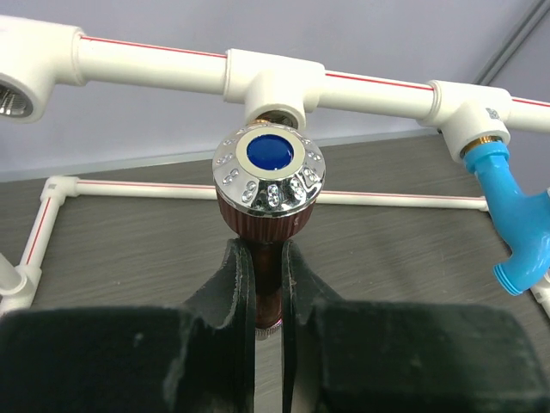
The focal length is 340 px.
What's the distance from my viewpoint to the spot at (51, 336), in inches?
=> ~1.3 inches
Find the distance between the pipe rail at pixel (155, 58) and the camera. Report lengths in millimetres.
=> ~201 millimetres
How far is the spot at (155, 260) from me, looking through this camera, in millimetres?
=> ~538 millimetres
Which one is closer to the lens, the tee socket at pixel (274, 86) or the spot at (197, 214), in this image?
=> the tee socket at pixel (274, 86)
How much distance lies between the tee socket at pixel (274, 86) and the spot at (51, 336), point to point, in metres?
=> ~0.193 metres
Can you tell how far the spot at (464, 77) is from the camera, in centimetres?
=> ~80.0 centimetres
